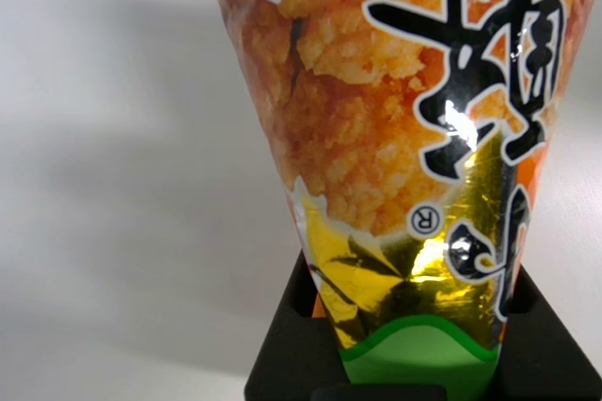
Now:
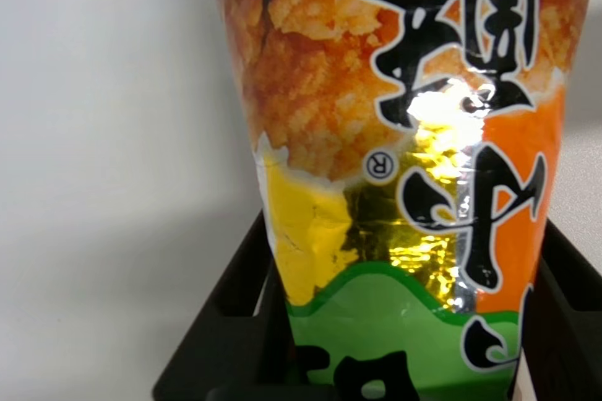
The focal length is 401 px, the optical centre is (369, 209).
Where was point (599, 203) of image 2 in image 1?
out of view
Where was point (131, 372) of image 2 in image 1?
out of view
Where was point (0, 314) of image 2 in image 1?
out of view
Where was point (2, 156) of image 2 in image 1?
out of view
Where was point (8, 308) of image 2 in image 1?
out of view
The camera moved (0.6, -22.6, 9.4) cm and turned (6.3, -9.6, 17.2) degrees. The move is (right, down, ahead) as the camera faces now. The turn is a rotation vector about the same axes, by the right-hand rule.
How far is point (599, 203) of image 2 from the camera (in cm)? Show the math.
Same point in image 1: out of view, so can't triangulate
Depth by eye ≈ 11.1 cm
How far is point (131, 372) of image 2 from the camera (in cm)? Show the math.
Same point in image 1: out of view, so can't triangulate
Depth by eye ≈ 13.7 cm
